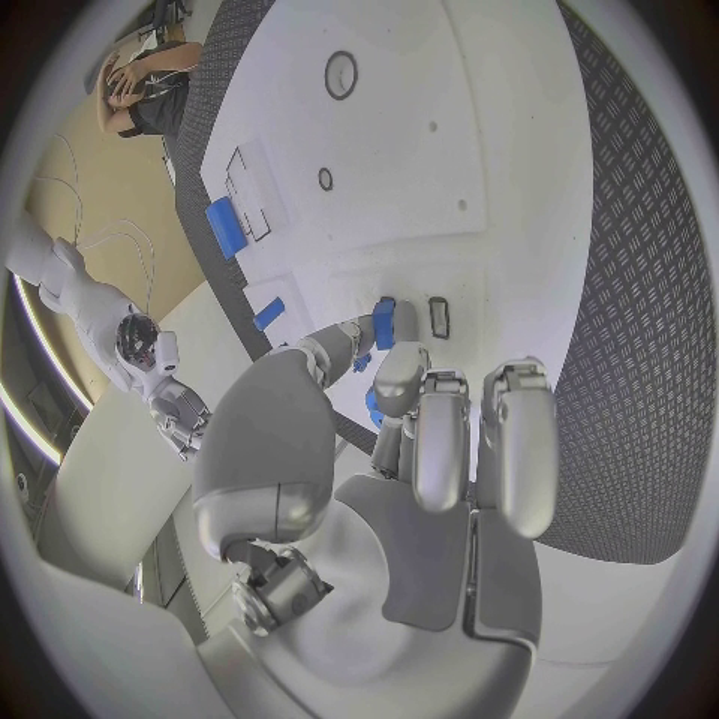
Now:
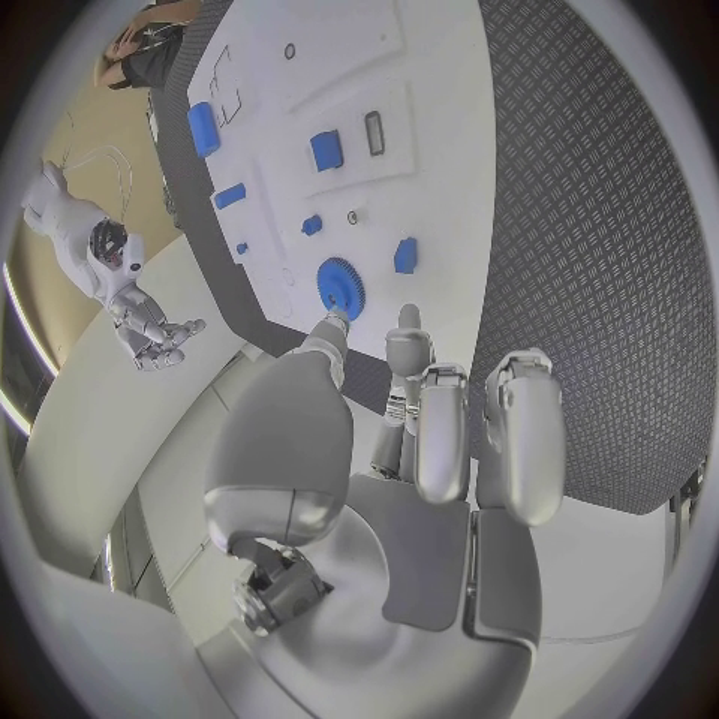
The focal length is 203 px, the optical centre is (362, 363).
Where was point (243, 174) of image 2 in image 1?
[279, 287]
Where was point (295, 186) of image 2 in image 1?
[341, 320]
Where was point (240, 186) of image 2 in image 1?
[277, 301]
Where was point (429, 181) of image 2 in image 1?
[492, 366]
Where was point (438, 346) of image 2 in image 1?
hidden
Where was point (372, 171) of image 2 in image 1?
[434, 346]
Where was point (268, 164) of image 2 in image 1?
[307, 286]
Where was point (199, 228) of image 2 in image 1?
[230, 298]
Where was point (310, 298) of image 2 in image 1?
[356, 401]
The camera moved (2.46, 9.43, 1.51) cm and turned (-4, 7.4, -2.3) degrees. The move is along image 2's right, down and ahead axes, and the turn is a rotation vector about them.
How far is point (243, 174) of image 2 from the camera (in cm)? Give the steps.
Match in image 1: (279, 287)
Lens distortion: too large to triangulate
Depth ≈ 17.8 cm
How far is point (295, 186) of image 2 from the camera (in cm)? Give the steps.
Match in image 1: (341, 320)
Lens distortion: too large to triangulate
Depth ≈ 16.6 cm
